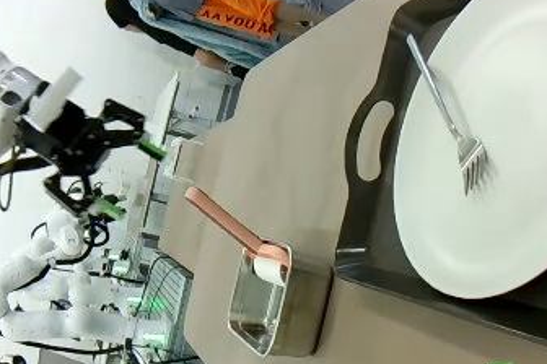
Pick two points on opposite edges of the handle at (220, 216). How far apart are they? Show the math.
True size ~ 11.0 cm
Endpoints: (187, 189), (260, 249)
Apparent size = sqrt((260 - 187)**2 + (249 - 189)**2) = 94 px
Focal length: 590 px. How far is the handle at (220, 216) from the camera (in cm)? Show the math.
Depth = focal length * true size / apparent size = 590 * 11.0 / 94 = 69.0 cm
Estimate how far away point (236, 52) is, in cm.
332.8
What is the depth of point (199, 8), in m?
3.092
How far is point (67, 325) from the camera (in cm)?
200.8
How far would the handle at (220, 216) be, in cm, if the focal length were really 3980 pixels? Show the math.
Depth = focal length * true size / apparent size = 3980 * 11.0 / 94 = 465.7 cm
